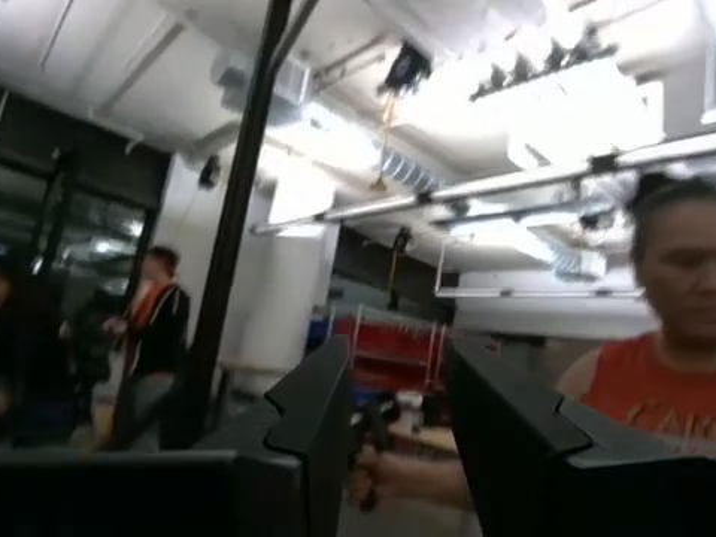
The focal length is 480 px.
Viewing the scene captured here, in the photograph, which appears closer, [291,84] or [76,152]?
[76,152]

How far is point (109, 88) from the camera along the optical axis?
413.5 cm

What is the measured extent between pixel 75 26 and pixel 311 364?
4307mm

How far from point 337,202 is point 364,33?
5.901ft

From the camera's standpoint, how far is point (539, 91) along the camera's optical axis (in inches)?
103.04

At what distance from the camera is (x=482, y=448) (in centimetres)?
8.2

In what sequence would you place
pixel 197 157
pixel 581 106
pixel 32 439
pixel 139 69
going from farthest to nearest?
pixel 197 157
pixel 139 69
pixel 581 106
pixel 32 439

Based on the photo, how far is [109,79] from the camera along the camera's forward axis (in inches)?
158.19

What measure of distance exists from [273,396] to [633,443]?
5.0 centimetres

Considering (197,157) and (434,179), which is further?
(197,157)

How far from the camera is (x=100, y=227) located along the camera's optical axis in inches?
182.89

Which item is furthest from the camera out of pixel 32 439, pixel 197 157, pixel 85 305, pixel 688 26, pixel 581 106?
pixel 197 157

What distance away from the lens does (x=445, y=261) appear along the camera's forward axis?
5.605m

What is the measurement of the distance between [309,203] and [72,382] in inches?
115.78

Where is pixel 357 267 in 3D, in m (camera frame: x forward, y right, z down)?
(5.451, -0.008, -0.008)

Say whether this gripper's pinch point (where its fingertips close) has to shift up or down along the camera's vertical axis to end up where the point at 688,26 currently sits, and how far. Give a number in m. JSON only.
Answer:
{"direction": "up", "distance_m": 1.164}

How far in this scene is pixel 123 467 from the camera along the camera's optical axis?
0.035 meters

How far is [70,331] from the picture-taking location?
6.872 ft

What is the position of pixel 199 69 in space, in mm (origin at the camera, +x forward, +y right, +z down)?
(3708, -1224, -1535)

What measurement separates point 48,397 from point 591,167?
289.1 cm

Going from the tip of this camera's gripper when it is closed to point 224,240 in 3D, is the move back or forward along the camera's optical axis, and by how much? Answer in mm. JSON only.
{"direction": "forward", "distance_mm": 722}

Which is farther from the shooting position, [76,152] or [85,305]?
[85,305]

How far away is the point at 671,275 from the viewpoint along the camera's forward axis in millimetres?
699

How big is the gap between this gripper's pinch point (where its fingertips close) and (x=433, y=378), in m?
5.521

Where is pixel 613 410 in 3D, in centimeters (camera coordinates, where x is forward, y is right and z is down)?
(76.0, 40.4, 22.5)

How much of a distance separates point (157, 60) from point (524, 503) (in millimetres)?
4266

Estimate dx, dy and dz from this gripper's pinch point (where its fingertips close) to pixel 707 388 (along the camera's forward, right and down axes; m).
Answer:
(0.603, 0.509, 0.158)
